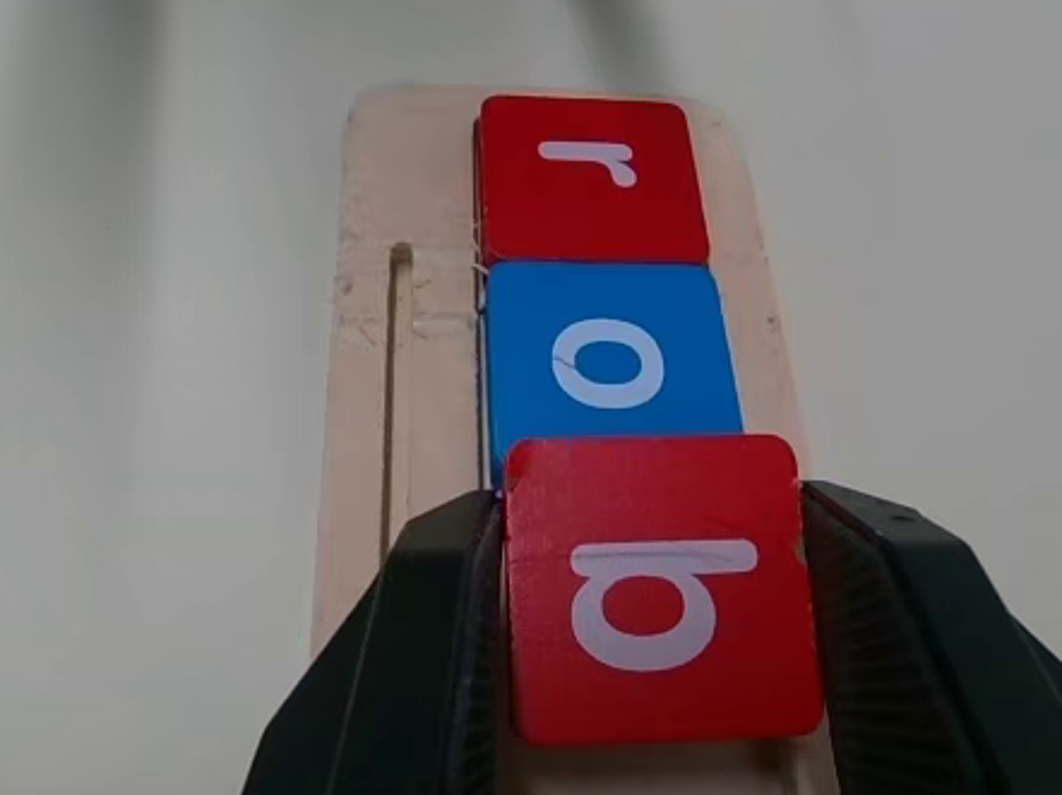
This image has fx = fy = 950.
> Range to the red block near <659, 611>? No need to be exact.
9 centimetres from the camera.
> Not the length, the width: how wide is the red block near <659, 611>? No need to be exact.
About 3 centimetres across.
